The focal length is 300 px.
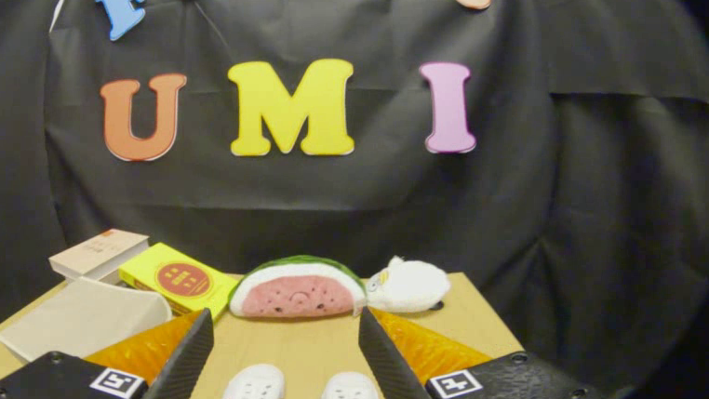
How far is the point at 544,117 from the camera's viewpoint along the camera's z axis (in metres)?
0.840

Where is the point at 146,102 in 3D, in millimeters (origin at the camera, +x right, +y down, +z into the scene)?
(-607, -329, 689)

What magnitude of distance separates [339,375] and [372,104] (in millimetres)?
724

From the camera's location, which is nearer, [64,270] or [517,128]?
[64,270]

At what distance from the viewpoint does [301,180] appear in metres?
0.810

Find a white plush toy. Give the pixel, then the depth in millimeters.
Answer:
(408, 285), 602 millimeters

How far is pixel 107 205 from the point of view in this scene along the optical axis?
2.392 feet

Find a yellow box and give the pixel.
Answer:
(177, 280)

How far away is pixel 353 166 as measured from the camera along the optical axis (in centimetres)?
81.4

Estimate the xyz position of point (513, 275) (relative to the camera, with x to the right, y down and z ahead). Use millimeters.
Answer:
(611, 331, 981)

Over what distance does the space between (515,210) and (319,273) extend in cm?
70.2

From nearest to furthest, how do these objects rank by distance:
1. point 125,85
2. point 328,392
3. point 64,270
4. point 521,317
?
point 328,392 → point 64,270 → point 125,85 → point 521,317

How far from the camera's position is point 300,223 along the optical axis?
2.749 feet

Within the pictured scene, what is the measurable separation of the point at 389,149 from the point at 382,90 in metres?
0.186

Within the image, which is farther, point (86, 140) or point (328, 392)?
point (86, 140)

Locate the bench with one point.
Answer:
[297, 354]

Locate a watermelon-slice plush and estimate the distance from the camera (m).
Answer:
[297,288], 0.577 m

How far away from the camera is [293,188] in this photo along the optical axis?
2.661ft

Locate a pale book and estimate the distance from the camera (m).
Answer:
[100, 252], 0.506 m

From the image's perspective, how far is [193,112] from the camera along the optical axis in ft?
2.360

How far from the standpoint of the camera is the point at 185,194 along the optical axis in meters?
0.770

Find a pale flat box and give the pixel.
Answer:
[84, 316]

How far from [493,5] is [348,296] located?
42.93 inches
